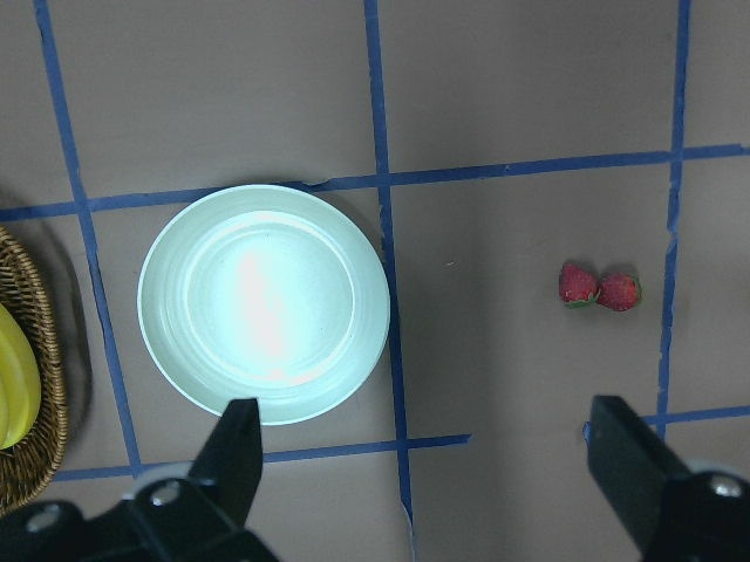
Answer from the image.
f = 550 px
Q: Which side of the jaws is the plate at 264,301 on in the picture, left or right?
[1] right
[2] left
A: 2
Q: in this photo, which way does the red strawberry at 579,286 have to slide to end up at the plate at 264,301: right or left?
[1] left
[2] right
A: 1
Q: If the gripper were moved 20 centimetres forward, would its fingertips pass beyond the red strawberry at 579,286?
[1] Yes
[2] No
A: 2
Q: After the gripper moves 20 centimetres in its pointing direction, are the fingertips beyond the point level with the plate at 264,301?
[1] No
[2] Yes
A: 1
